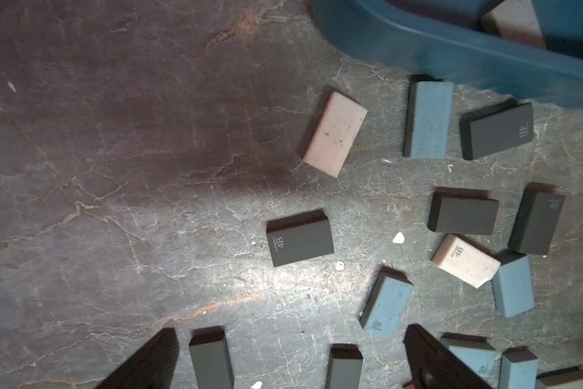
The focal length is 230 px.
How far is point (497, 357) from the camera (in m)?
0.21
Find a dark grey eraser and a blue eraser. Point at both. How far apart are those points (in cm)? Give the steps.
Dark grey eraser: pixel (209, 349), depth ≈ 17.1 cm
Blue eraser: pixel (511, 281), depth ≈ 18.0 cm
Offset in the image plane ≈ 23.5 cm
Depth offset = 18.0 − 17.1 = 0.9 cm
Distance = √(offset in the image plane² + depth offset²) = √(23.5² + 0.9²) = 23.5 cm
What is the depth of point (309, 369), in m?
0.19
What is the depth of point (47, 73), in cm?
13.8
